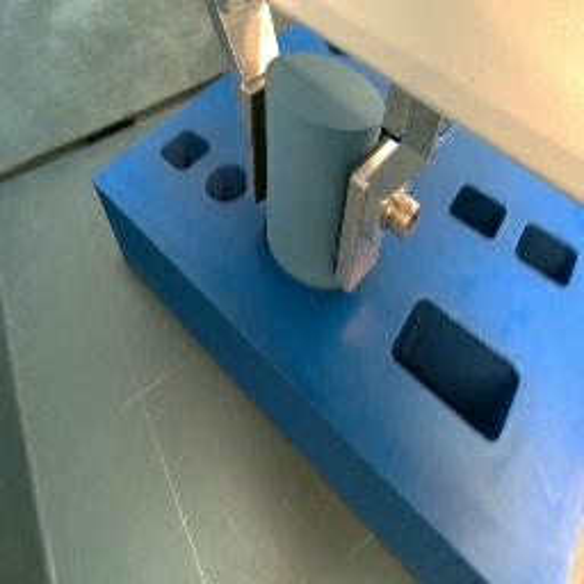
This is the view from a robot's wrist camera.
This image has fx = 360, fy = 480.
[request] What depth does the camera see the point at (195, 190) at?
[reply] Approximately 7.1 inches
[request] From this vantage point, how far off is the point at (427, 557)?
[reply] Approximately 4.9 inches
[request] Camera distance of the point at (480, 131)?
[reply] Approximately 2.6 inches
